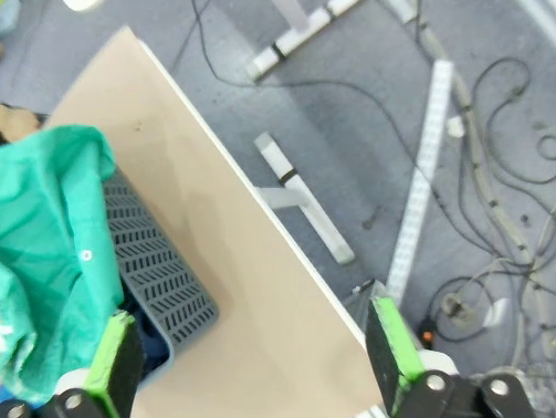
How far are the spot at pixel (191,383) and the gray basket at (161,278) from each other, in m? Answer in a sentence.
Taking depth into account, the spot at pixel (191,383) and the gray basket at (161,278) are 0.180 m apart.
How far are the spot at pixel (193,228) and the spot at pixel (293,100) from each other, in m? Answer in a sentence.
Taking depth into account, the spot at pixel (193,228) and the spot at pixel (293,100) are 0.965 m apart.
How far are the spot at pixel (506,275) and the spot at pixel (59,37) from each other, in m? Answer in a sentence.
Taking depth into account, the spot at pixel (506,275) and the spot at pixel (59,37) are 2.156 m apart.
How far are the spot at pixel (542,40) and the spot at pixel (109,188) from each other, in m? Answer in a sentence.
Taking depth into account, the spot at pixel (542,40) and the spot at pixel (109,188) are 1.379 m apart.
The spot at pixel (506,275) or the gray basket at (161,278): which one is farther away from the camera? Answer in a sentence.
When the spot at pixel (506,275) and the gray basket at (161,278) are compared by camera distance, the farther is the spot at pixel (506,275).
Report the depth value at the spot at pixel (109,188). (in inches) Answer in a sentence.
Along the camera's viewing axis, the spot at pixel (109,188) is 17.9 in out.
